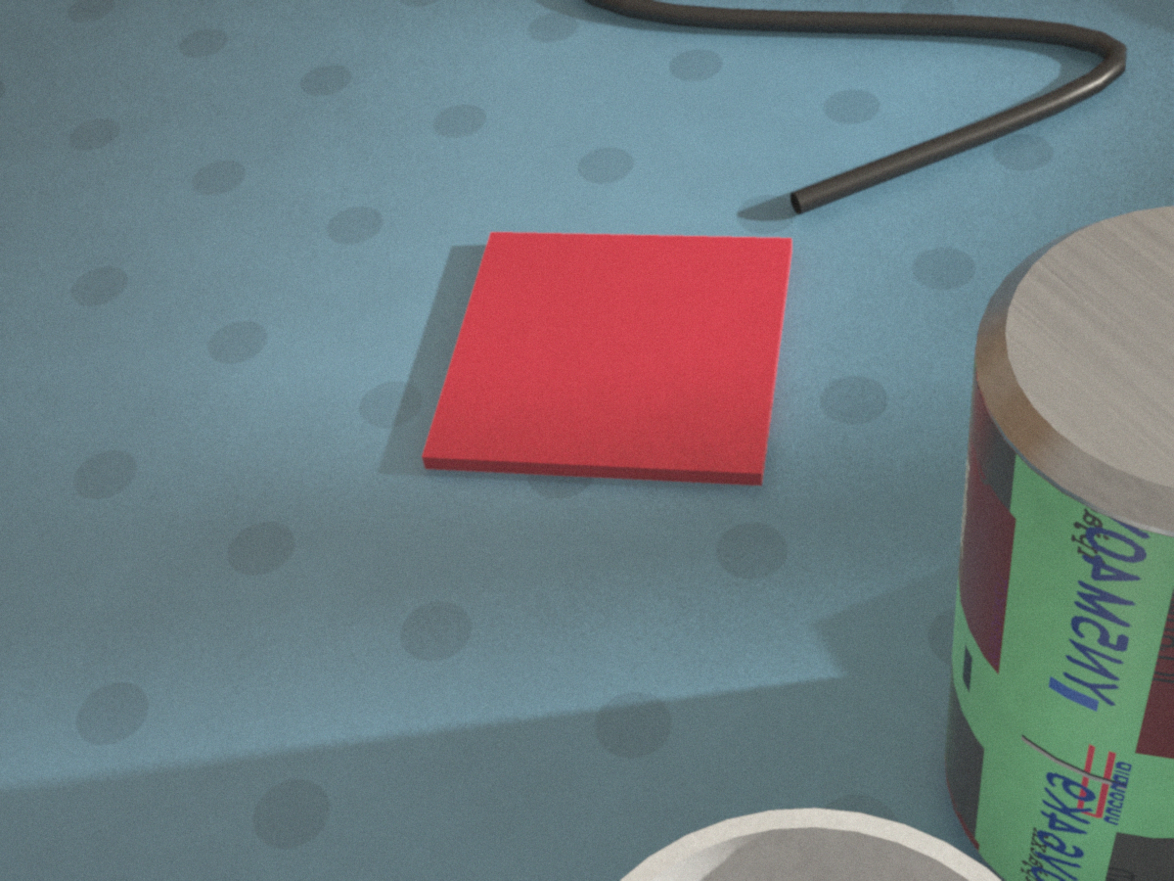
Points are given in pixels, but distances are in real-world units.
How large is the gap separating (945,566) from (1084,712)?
0.359ft

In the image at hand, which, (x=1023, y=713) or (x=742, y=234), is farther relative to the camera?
(x=742, y=234)

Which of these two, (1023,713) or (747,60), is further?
(747,60)

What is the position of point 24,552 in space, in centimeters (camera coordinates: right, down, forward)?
(-13.5, 2.7, 39.9)

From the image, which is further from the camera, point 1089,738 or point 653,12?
point 653,12

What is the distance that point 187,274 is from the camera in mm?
461

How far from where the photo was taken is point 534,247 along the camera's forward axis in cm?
44.4

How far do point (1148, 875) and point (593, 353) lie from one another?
18.8cm

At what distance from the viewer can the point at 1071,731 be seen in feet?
0.85

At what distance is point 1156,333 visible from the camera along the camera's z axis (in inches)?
9.29

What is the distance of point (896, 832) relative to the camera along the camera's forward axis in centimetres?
23.3

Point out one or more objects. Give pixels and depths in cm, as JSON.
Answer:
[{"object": "tile", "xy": [616, 358], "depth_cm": 41.2}]

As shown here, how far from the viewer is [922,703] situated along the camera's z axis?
341mm

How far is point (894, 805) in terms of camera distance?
0.33 metres

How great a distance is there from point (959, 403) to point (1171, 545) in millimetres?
177

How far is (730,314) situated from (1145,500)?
8.13 inches

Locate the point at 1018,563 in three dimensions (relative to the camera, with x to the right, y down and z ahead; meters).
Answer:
(0.064, 0.018, 0.244)

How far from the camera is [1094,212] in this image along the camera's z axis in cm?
43.3
